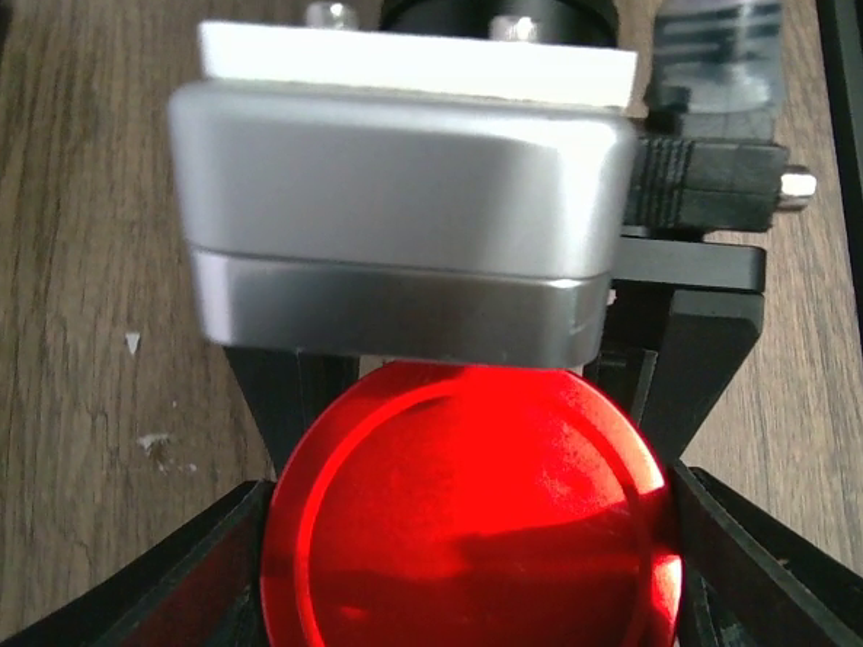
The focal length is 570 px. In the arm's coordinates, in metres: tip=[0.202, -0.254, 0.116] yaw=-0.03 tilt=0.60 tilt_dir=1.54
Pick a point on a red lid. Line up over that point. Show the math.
Red lid: pixel (472, 505)
Going straight down, the gripper lands at: (473, 510)
Offset right in the image ~ 0.000 m
Offset up in the image ~ 0.003 m
Image right, in the arm's axes = (cos(yaw), sin(yaw)) = (cos(-0.03), sin(-0.03)) = (1.000, -0.030)
Image up, in the arm's axes = (-sin(yaw), cos(yaw)) = (0.030, 1.000)
Move = offset right * image right + offset up * image up = 0.000 * (1.000, -0.030) + 0.003 * (0.030, 1.000) = (0.000, 0.003) m
Goal = tip + move = (0.202, -0.254) + (0.000, 0.003) = (0.202, -0.251) m
Distance to move = sqrt(0.000**2 + 0.003**2) = 0.003 m
Lined up before the move (within 0.02 m)? 0.003 < 0.02, so yes
